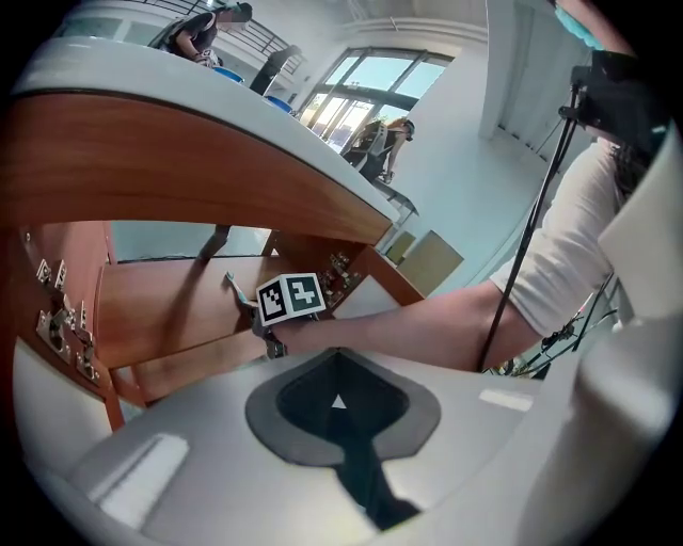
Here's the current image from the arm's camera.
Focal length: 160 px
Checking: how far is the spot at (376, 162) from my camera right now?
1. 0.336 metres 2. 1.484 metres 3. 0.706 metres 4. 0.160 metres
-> 2.
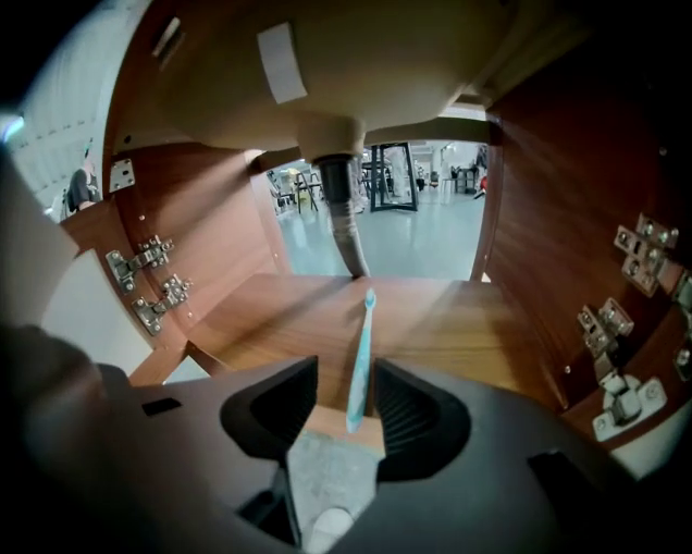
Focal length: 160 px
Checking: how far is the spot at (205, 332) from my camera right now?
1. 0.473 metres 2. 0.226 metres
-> 2.
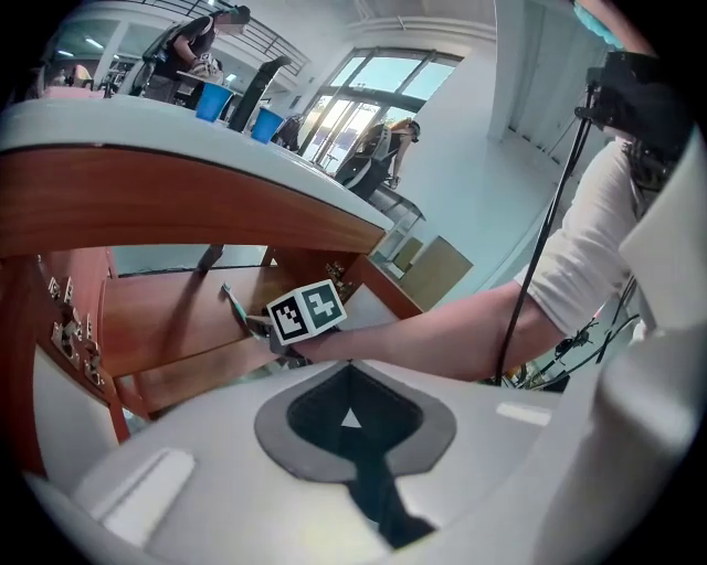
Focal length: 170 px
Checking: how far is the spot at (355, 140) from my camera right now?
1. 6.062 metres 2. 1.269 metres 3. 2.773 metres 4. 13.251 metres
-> 3.
